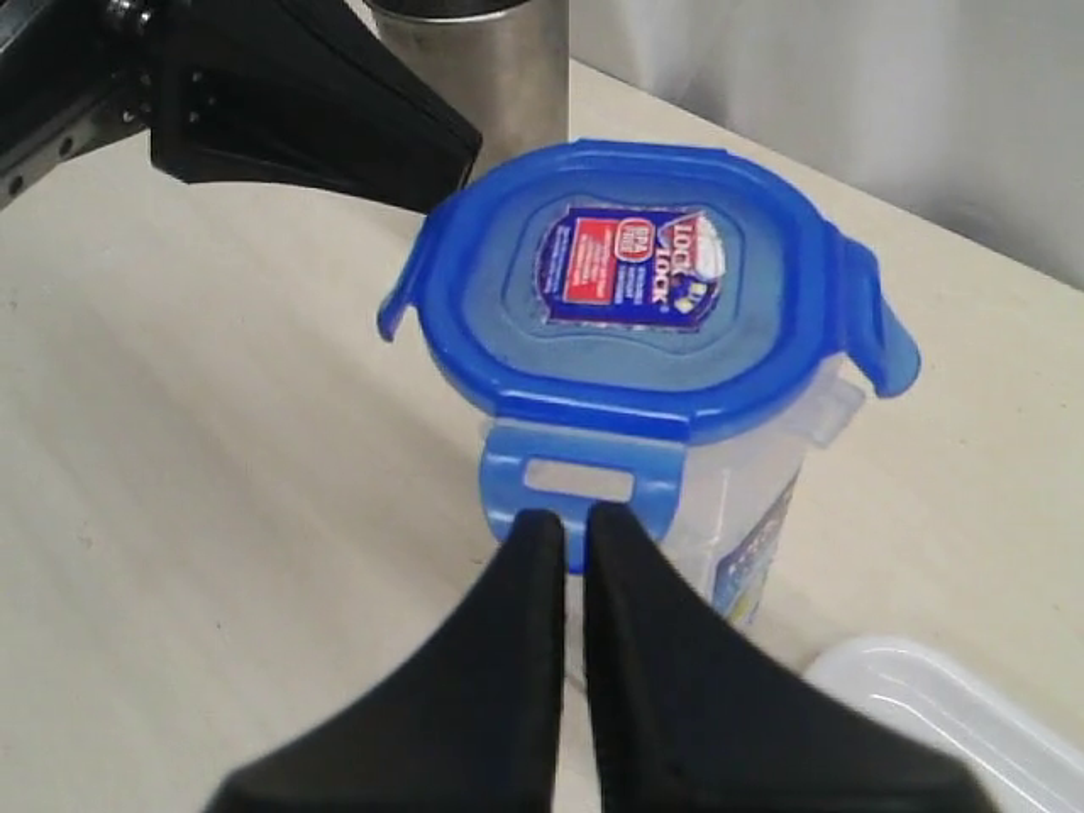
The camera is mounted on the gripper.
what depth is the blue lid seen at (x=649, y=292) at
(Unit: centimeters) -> 16.2
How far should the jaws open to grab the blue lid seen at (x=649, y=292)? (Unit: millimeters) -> 88
